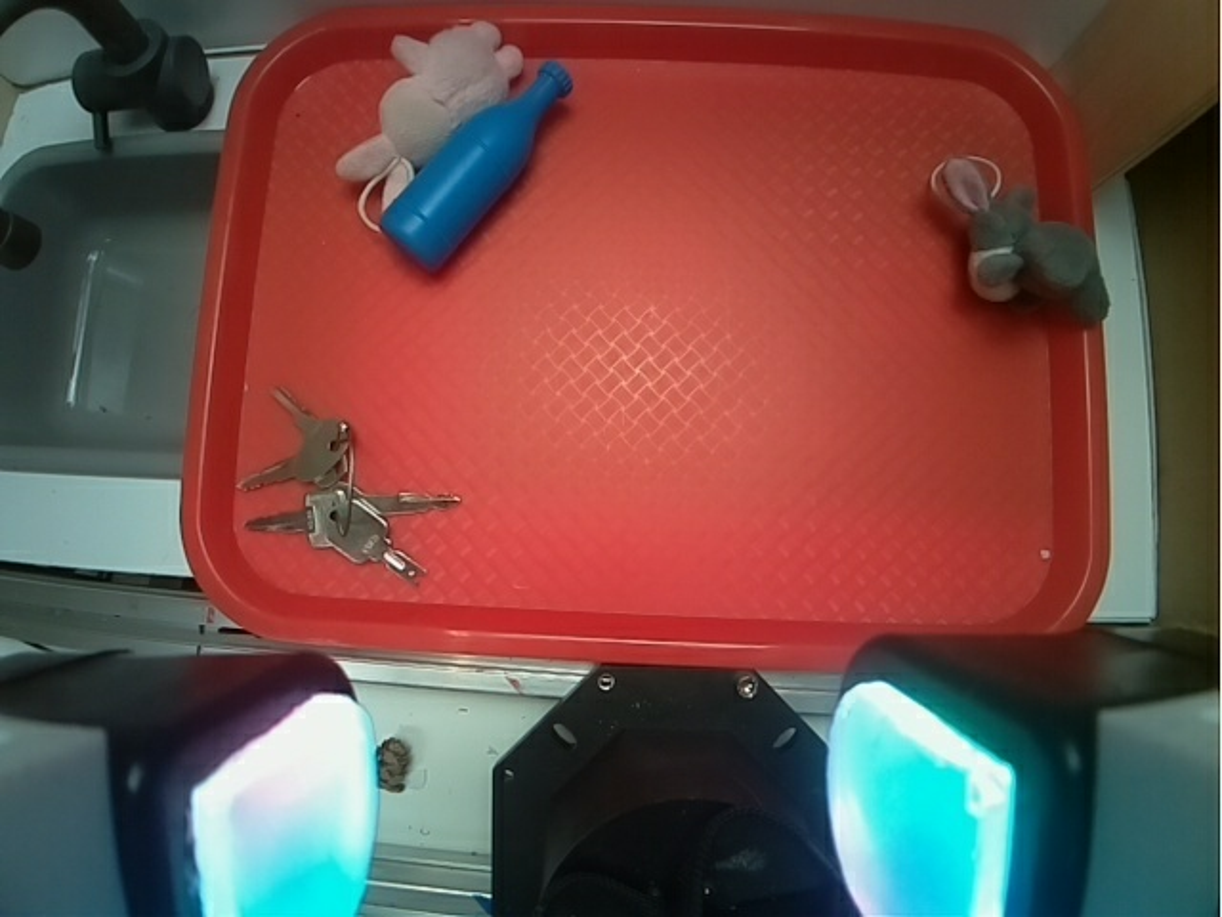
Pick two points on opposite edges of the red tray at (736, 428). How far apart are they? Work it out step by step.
Physical size ≈ 43.4 cm
Opposite edges: (202, 318), (1102, 352)
Apparent size = √((1102 - 202)² + (352 - 318)²) = 901 px
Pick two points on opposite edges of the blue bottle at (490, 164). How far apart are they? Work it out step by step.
Physical size ≈ 3.4 cm
Opposite edges: (454, 133), (511, 182)
Apparent size = √((511 - 454)² + (182 - 133)²) = 75 px
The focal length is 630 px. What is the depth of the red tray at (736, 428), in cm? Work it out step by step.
Depth = focal length · physical size / apparent size = 630 · 43.4 / 901 = 30.3 cm
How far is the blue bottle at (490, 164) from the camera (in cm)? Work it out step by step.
Depth = focal length · physical size / apparent size = 630 · 3.4 / 75 = 28.6 cm
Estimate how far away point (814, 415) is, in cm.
29.6
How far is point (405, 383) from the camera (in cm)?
30.6
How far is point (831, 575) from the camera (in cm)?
29.0
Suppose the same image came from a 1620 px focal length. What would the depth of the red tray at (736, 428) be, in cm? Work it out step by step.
Depth = focal length · physical size / apparent size = 1620 · 43.4 / 901 = 78.0 cm
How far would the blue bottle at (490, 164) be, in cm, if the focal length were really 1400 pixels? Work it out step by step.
Depth = focal length · physical size / apparent size = 1400 · 3.4 / 75 = 63.5 cm
